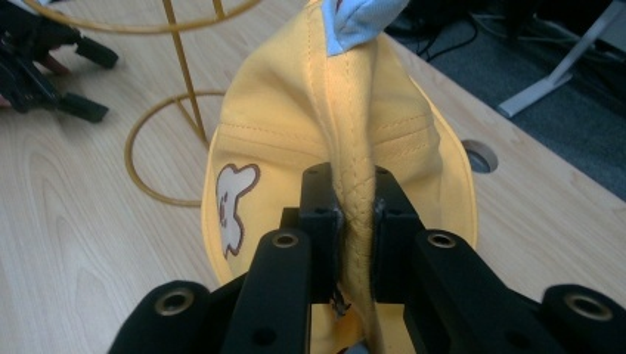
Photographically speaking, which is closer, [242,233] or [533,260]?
[242,233]

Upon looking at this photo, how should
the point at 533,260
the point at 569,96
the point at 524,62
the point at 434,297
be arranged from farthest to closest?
the point at 524,62
the point at 569,96
the point at 533,260
the point at 434,297

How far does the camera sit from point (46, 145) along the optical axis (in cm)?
33.1

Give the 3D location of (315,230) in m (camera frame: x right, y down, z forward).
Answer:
(0.001, 0.013, 0.079)

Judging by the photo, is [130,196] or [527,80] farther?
[527,80]

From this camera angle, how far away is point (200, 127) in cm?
33.2

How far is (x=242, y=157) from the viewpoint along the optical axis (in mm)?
153

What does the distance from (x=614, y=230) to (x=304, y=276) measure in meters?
0.409

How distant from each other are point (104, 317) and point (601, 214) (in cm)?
47.9

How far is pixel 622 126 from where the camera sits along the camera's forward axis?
130.1 cm

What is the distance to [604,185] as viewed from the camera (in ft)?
3.690

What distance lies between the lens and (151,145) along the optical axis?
13.48 inches

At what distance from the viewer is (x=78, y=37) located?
1.203 ft

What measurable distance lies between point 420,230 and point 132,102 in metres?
0.395

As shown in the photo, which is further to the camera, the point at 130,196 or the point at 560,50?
the point at 560,50

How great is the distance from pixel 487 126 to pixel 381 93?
332 millimetres

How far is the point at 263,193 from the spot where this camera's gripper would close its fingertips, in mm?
42

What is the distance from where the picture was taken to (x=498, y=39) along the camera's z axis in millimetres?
1596

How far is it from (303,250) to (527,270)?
1.016 feet

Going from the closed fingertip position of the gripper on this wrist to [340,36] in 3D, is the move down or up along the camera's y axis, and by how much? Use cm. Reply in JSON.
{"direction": "up", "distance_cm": 4.5}

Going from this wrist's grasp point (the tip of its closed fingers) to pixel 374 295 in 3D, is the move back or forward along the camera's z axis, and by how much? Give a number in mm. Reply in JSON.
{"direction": "back", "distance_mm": 27}

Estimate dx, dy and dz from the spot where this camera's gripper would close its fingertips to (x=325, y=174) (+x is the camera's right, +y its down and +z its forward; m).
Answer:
(-0.005, -0.007, -0.008)

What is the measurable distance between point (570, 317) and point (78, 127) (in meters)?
0.425

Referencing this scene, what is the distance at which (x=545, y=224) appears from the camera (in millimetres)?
323

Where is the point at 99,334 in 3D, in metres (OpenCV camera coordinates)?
(-0.160, 0.119, 0.240)

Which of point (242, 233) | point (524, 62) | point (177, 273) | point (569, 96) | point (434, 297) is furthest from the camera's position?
point (524, 62)

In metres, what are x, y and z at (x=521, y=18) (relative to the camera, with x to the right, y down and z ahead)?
(0.870, -0.658, 1.322)
